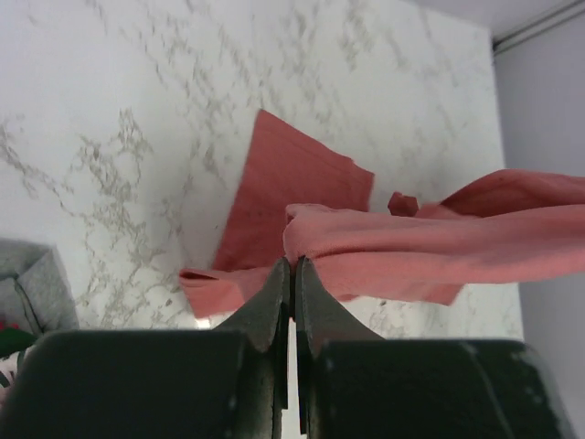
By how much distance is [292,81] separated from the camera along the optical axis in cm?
45.8

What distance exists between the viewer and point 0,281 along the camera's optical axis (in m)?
0.282

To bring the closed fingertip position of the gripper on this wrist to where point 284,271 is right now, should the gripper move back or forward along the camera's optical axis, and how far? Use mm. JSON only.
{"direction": "back", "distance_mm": 25}

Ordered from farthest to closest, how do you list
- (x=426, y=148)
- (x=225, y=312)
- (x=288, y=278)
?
(x=426, y=148)
(x=225, y=312)
(x=288, y=278)

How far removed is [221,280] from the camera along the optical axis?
0.363 metres

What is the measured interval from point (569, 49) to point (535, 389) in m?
0.848

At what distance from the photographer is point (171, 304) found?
1.200 ft

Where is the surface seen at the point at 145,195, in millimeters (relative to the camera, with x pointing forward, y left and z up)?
(360, 153, 26)

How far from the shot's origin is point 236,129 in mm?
414

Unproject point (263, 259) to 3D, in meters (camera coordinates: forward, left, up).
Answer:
(0.412, 0.039, -0.044)

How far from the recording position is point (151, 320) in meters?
0.355

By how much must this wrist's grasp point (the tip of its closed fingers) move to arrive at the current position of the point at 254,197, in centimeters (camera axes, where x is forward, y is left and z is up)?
(26.9, 4.9, 4.7)

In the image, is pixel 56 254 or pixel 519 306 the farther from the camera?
pixel 519 306

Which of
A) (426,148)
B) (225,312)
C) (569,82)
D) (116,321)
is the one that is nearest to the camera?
(116,321)

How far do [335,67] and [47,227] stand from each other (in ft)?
1.291

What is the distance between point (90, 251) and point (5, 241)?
63mm

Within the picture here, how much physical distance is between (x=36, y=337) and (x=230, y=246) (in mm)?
189

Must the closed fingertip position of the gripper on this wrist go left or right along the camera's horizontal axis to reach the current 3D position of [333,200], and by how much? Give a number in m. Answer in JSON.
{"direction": "right", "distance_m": 0.048}

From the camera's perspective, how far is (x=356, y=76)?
1.688ft

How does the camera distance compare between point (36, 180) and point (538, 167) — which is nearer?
point (36, 180)

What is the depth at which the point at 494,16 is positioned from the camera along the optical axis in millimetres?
658

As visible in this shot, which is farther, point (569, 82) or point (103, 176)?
point (569, 82)

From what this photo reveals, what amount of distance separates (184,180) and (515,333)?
0.665 metres

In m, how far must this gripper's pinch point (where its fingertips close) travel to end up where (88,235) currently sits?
0.267

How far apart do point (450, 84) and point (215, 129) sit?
0.446 m

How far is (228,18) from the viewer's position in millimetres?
418

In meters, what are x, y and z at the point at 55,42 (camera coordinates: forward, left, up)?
(0.328, 0.224, 0.165)
